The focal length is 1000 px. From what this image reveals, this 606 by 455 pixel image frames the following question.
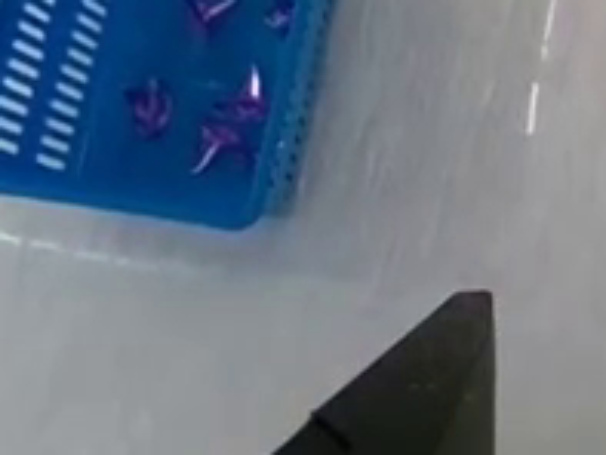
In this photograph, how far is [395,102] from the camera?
1.241ft

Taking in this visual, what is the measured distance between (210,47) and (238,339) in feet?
0.376

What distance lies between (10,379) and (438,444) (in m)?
0.357

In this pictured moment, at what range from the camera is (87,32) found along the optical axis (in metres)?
0.407

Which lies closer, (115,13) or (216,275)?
(216,275)

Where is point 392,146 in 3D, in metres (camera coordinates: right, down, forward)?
(0.034, -0.031, 0.376)

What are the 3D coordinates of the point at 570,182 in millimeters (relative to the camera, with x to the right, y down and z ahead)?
(97, -16, 351)

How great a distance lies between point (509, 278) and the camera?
0.353 meters

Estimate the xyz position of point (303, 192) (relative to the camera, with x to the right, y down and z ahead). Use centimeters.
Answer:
(0.1, -1.4, 38.3)

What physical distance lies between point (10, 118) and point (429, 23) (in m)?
0.154

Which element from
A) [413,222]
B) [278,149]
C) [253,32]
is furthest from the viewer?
[253,32]

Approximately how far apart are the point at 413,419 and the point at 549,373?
28.0 centimetres

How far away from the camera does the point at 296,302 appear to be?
0.377 metres

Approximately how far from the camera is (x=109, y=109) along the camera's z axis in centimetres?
41.1

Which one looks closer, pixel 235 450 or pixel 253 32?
pixel 235 450

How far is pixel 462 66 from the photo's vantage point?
37.2cm

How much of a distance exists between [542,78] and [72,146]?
7.18 inches

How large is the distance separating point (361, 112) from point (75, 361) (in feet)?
0.463

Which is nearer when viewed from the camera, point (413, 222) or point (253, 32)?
point (413, 222)

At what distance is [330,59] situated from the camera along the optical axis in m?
0.390

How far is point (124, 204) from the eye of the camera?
338mm

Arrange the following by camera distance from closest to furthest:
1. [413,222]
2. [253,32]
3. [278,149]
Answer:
[278,149] < [413,222] < [253,32]

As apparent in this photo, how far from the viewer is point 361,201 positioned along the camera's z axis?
37.5 centimetres
